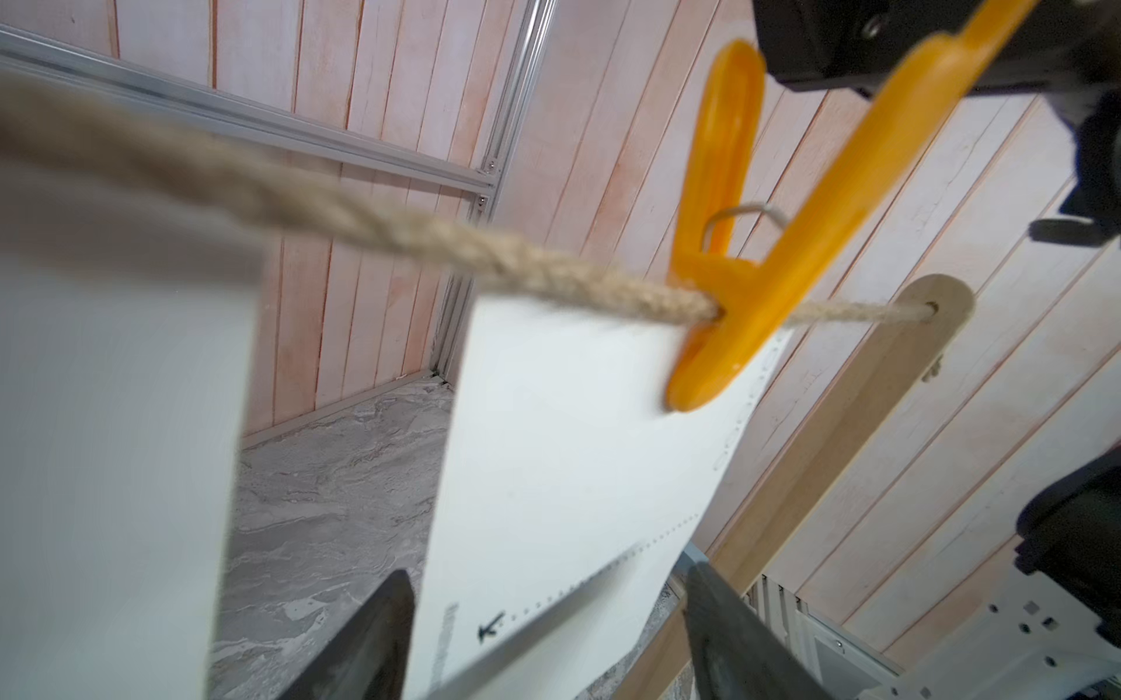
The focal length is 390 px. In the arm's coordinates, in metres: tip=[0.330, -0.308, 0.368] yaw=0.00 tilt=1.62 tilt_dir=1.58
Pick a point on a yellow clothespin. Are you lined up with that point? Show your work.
Yellow clothespin: at (757, 273)
Spot straight below the gripper: (551, 579)
Offset right in the picture ~ 0.009 m
Offset up in the picture ~ -0.004 m
Picture right, in the arm's axes = (cos(yaw), sin(yaw)) = (cos(0.00), sin(0.00)) = (1.000, 0.000)
Picture up, in the arm's axes = (-sin(yaw), cos(yaw)) = (0.000, 1.000)
Move = offset right * picture right + offset up * picture up = 0.009 * (1.000, 0.000) + (-0.004) * (0.000, 1.000) = (0.009, -0.004) m
Target = tip + move = (0.330, -0.308) + (0.009, -0.004) = (0.339, -0.312) m
Distance to move = sqrt(0.009**2 + (-0.004)**2) = 0.010 m
Lined up (within 0.02 m)? 0.010 < 0.02, so yes
